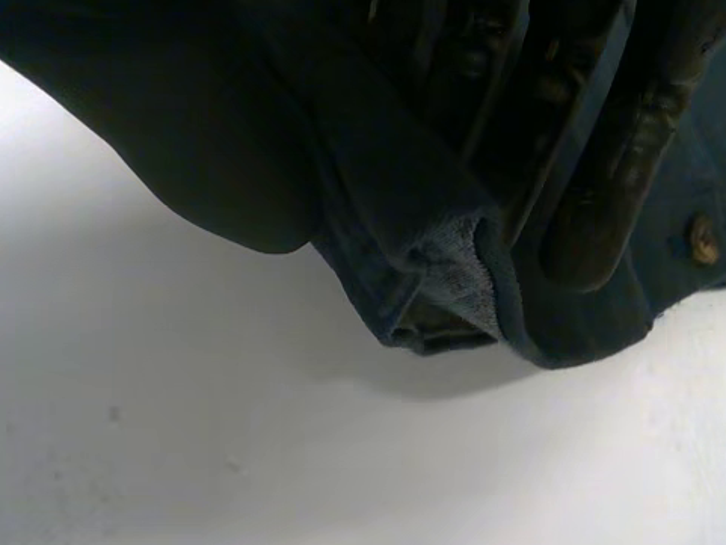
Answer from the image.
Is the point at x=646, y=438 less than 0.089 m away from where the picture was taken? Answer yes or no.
No
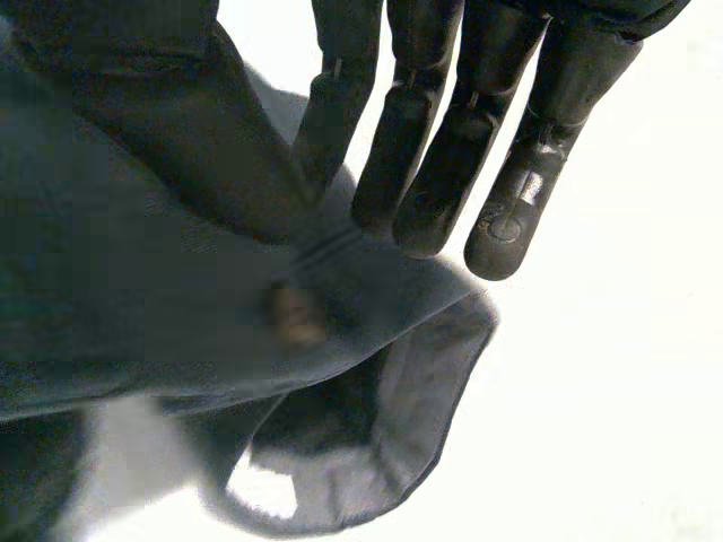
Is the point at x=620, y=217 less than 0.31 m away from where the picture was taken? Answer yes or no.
No
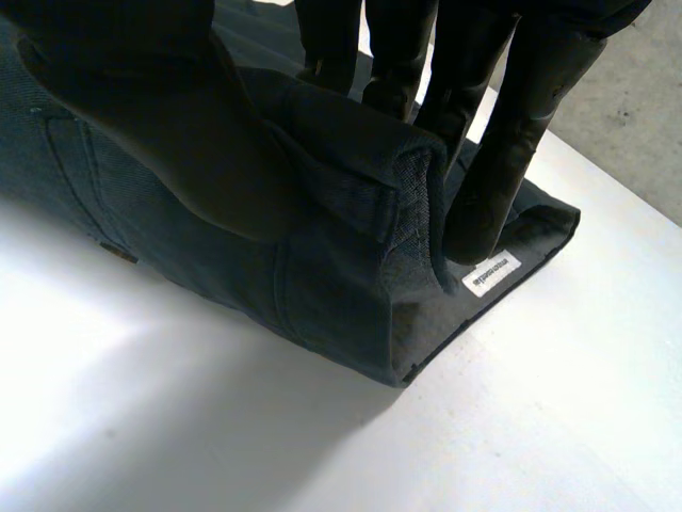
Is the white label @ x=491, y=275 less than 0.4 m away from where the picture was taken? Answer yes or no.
Yes
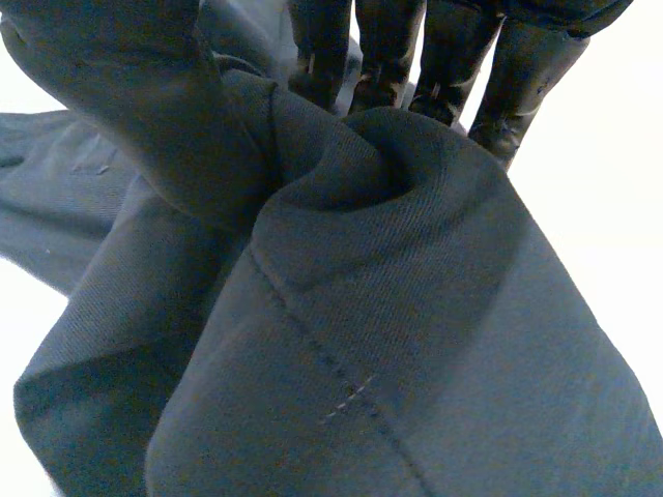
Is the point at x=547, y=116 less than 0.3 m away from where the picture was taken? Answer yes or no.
No
